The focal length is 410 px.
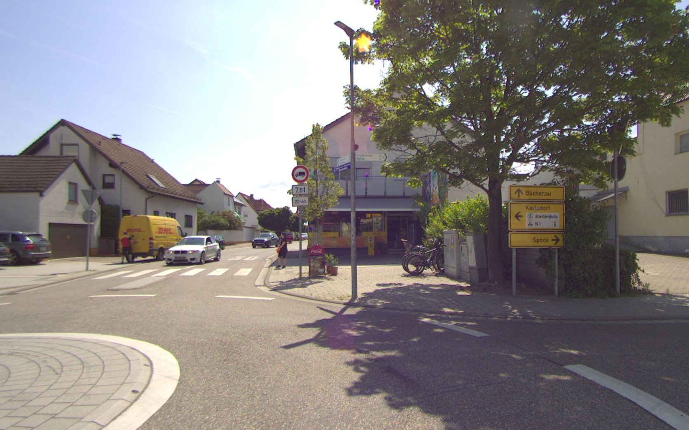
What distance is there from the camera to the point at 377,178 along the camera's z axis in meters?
24.0

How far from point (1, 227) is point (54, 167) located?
168 inches

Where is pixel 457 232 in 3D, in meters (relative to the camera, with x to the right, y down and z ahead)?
(3.58, 0.53, 12.68)

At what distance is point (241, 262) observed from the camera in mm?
20082

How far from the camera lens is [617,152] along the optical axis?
32.4 ft

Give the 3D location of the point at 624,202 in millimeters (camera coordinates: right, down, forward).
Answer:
(17145, -758, 24085)

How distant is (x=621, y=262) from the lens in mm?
9862

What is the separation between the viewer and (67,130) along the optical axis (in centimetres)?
3268

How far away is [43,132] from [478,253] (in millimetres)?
35277

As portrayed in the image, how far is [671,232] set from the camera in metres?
20.5

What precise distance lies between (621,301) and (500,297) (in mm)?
2460

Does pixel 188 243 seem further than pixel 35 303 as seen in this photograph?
Yes

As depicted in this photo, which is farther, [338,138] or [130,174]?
[130,174]

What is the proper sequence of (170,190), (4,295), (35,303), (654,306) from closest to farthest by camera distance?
(654,306)
(35,303)
(4,295)
(170,190)

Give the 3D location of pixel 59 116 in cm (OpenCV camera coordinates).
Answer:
(-2197, -729, 3252)

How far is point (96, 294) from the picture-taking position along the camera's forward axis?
384 inches

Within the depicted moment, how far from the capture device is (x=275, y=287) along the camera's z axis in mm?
11148

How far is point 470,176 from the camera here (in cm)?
1045

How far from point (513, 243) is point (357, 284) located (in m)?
4.39

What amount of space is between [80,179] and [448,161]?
26844mm

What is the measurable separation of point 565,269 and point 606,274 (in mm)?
1282

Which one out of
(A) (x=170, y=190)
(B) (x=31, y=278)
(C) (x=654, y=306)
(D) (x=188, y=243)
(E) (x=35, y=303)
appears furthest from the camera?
(A) (x=170, y=190)

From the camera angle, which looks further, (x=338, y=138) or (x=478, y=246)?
(x=338, y=138)
